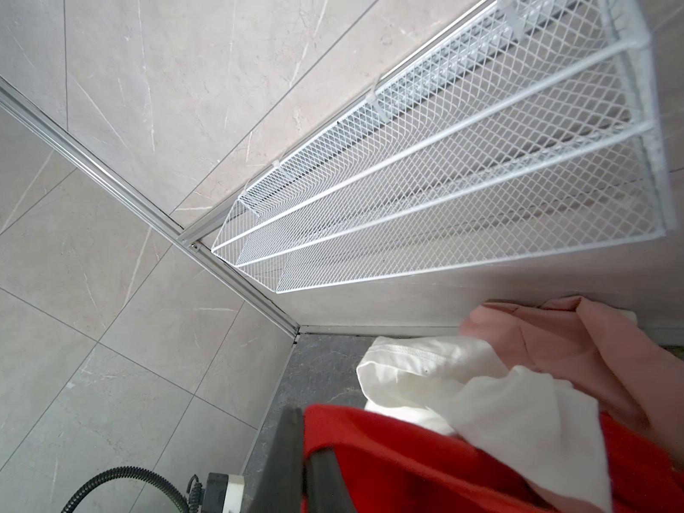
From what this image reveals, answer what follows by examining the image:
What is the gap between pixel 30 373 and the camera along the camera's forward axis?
46.6cm

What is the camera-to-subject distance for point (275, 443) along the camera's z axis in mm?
76

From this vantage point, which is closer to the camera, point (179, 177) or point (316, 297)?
point (179, 177)

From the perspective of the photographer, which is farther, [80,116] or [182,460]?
[182,460]

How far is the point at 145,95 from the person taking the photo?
390 millimetres

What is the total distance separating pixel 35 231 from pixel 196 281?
1.104ft

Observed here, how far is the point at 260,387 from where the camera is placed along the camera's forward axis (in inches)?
31.59

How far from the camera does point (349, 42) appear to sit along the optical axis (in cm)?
27.3

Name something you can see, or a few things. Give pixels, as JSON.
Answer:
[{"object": "bright red cloth", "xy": [441, 466]}, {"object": "white wire basket", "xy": [464, 169]}]

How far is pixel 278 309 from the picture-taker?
33.95 inches

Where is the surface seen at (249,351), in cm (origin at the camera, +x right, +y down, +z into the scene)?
(-27.2, 25.6, 79.6)

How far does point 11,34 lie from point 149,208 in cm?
34.4

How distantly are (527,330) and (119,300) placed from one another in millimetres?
767

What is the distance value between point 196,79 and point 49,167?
0.477 m

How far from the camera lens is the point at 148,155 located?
501 millimetres

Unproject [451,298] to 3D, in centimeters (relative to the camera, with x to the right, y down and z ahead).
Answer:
(18.3, 6.9, 52.7)

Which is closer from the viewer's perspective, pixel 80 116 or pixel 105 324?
pixel 80 116

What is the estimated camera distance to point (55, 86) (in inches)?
17.26
